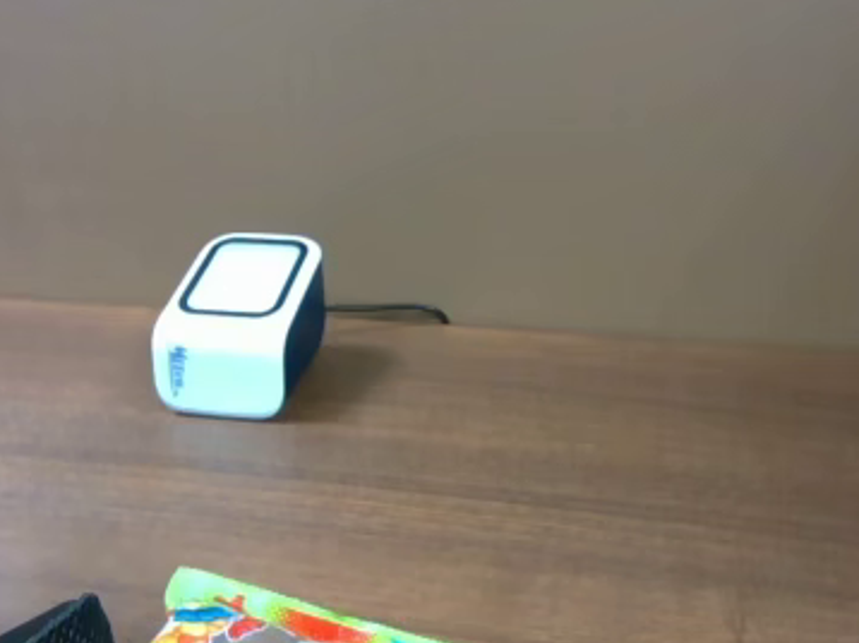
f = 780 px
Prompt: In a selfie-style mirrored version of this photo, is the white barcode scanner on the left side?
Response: No.

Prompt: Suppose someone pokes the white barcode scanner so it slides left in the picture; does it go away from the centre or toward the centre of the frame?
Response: Away from the centre.

